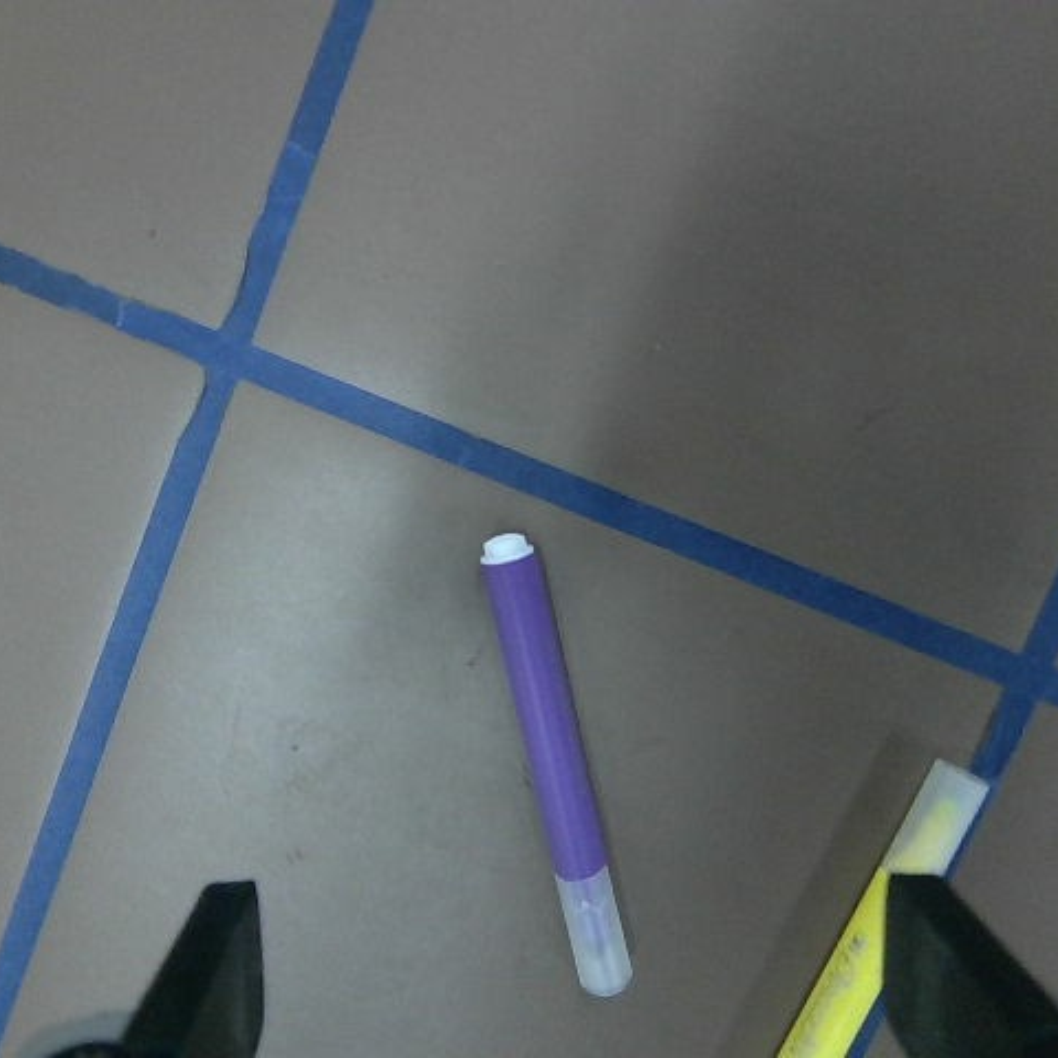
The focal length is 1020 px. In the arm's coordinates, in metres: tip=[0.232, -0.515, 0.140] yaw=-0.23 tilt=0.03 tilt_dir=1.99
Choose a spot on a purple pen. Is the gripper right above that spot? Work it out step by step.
Purple pen: pixel (552, 757)
Going straight down, the gripper lands at: (544, 710)
Error right in the image ≈ 0.002 m
Error up in the image ≈ -0.013 m
Image right, in the arm's axes = (cos(yaw), sin(yaw)) = (cos(-0.23), sin(-0.23)) = (0.974, -0.228)
Image up, in the arm's axes = (-sin(yaw), cos(yaw)) = (0.228, 0.974)
Move = error right × image right + error up × image up = 0.002 × (0.974, -0.228) + (-0.013) × (0.228, 0.974) = (-0.001, -0.013) m
New position = tip + move = (0.232, -0.515) + (-0.001, -0.013) = (0.231, -0.528) m
Distance to move = √((-0.001)² + (-0.013)²) = 0.013 m
Lined up (within 0.02 m)? 0.013 < 0.02, so yes
